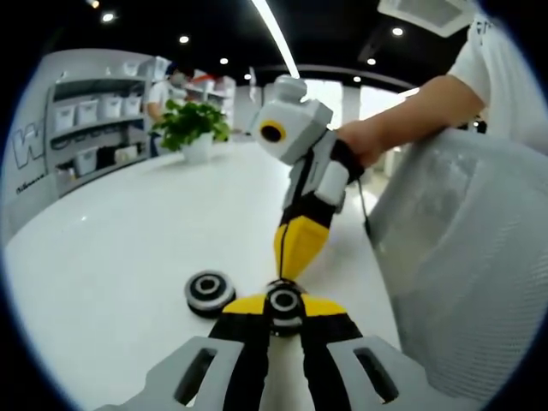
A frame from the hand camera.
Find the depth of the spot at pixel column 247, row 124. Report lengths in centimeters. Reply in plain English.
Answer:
That's 470.8 centimetres.
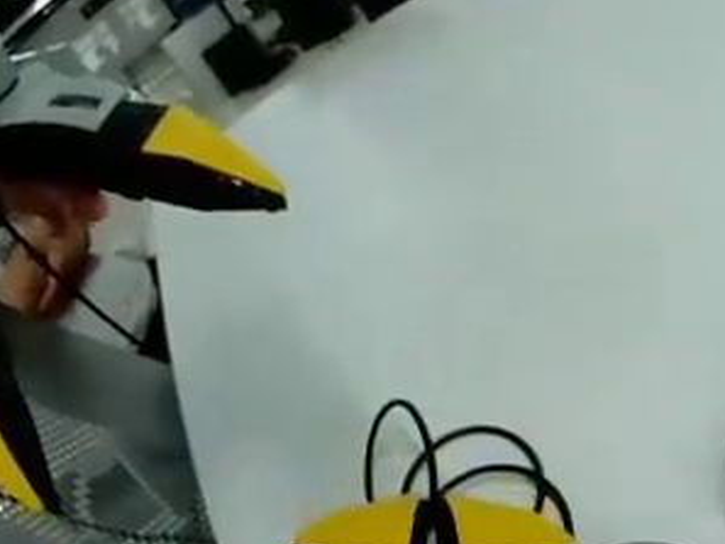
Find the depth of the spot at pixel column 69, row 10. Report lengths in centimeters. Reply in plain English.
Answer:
That's 413.7 centimetres.
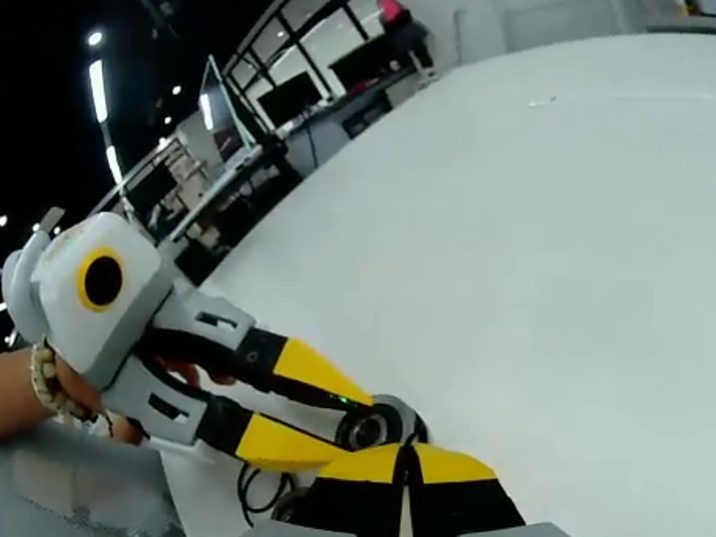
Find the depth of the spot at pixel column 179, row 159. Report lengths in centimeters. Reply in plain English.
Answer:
That's 449.4 centimetres.
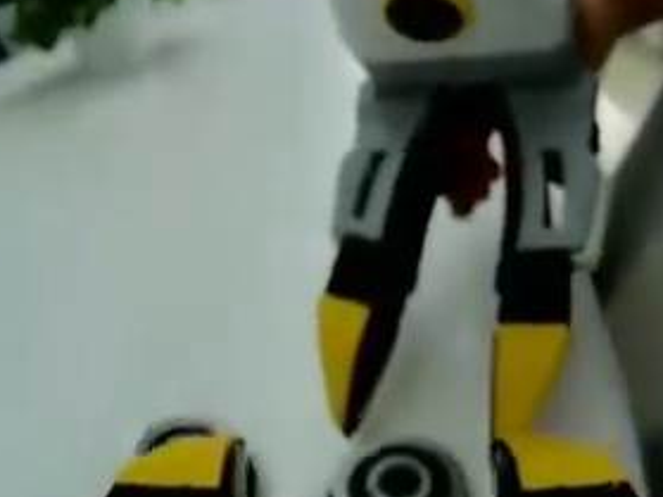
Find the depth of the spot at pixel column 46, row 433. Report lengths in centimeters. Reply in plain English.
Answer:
That's 18.3 centimetres.
